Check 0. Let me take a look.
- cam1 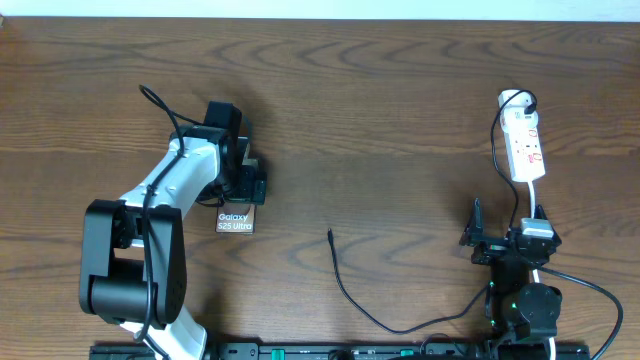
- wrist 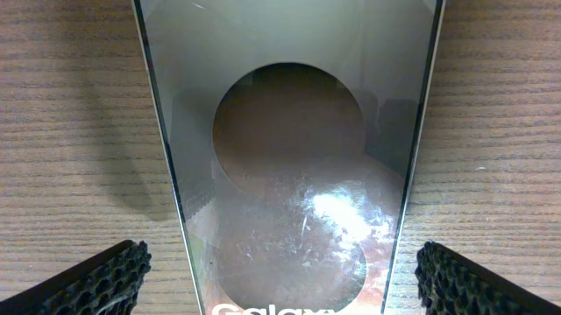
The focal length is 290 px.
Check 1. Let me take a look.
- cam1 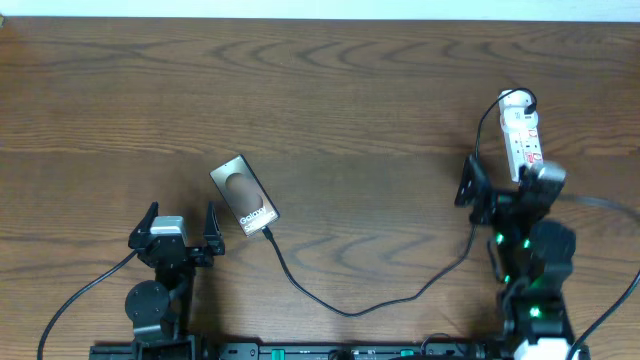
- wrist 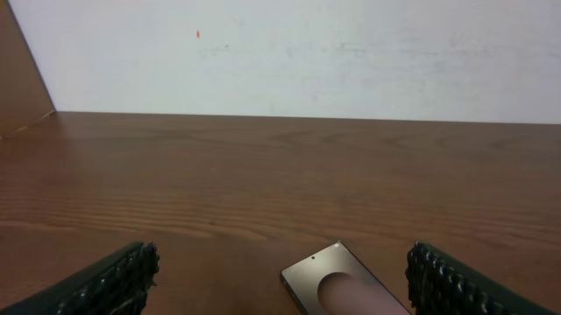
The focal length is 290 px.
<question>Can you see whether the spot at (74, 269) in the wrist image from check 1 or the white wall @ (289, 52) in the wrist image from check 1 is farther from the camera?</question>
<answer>the white wall @ (289, 52) in the wrist image from check 1</answer>
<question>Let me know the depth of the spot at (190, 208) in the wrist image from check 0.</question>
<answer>10.6 centimeters</answer>
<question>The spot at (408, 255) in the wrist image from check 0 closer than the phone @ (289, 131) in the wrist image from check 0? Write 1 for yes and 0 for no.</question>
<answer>0</answer>
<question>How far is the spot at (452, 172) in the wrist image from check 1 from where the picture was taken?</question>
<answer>44.2 centimeters</answer>
